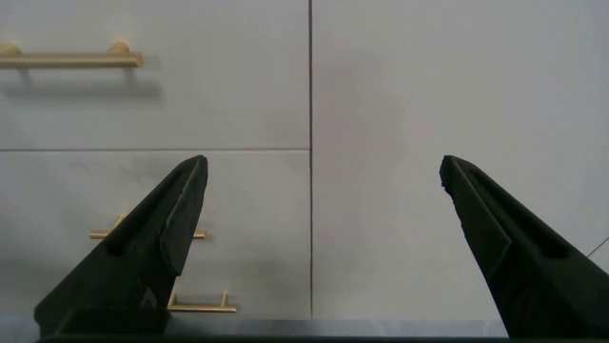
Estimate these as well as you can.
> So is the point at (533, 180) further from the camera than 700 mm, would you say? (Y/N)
N
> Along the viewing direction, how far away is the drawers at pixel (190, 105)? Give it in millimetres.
262 mm
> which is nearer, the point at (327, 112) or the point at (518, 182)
the point at (327, 112)
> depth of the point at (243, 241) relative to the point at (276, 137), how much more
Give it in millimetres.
129 mm
